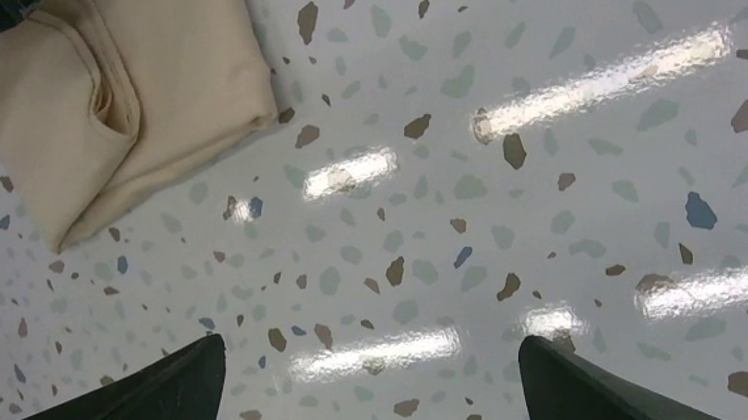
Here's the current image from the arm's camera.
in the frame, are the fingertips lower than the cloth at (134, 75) Yes.
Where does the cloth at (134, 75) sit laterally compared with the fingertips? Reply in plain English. Roughly 17.2 cm to the left for the cloth at (134, 75).
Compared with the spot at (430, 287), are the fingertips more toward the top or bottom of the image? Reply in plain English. The fingertips are nearer the bottom of the image than the spot at (430, 287).
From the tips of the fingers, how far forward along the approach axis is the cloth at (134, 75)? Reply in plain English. Close to 26.7 cm.
